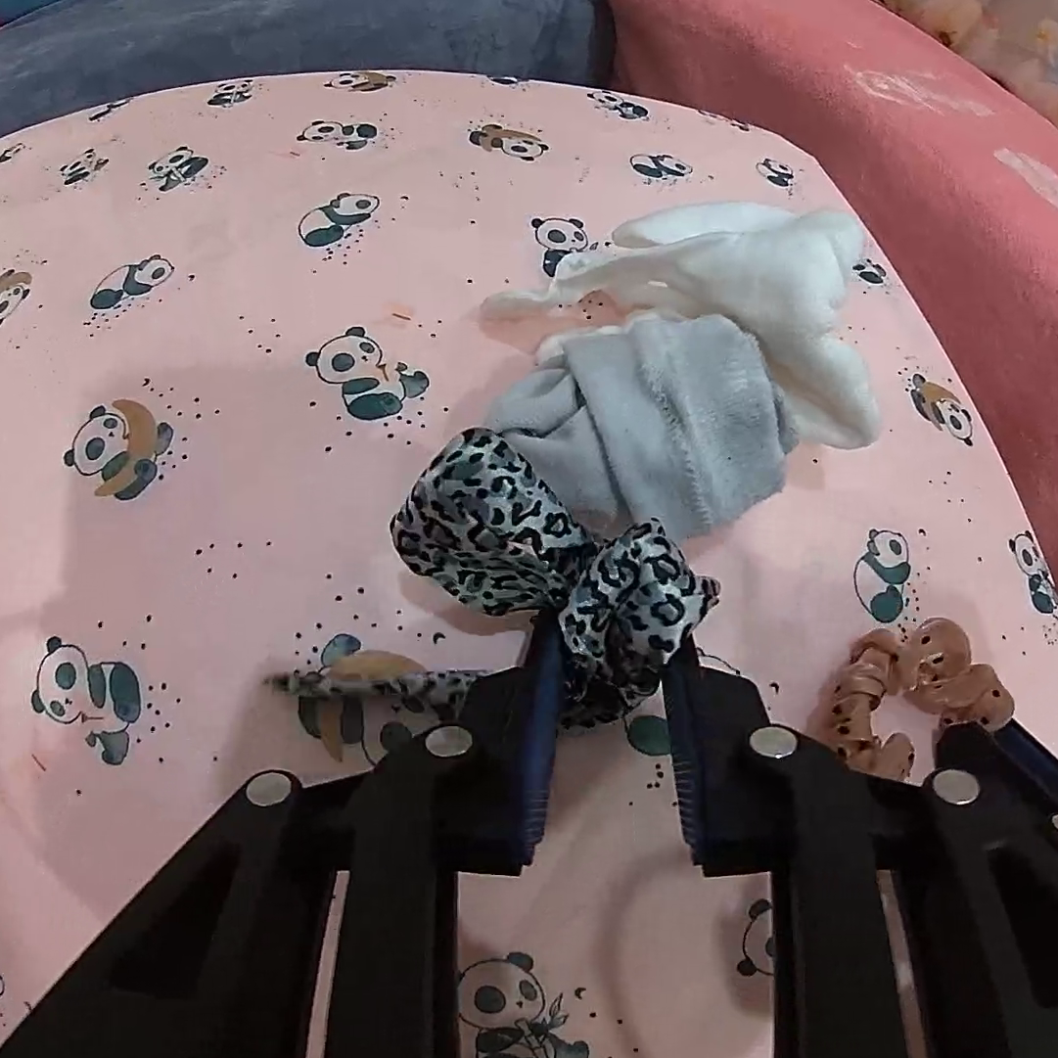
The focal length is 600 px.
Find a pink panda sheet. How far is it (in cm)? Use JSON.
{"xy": [111, 493], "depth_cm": 11.5}
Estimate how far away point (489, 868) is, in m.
0.064
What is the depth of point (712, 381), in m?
0.120
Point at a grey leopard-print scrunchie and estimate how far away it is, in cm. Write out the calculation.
Pixel: (481, 525)
Edge pixels: (442, 451), (659, 673)
Size in pixels = sqrt((659 - 442)^2 + (673 - 451)^2) = 310 px
Actual size: about 5.7 cm
Depth = focal length * actual size / size in pixels = 600 * 5.7 / 310 = 11.0 cm
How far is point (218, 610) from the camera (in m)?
0.113
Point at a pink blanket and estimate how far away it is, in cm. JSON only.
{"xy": [713, 12], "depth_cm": 38.5}
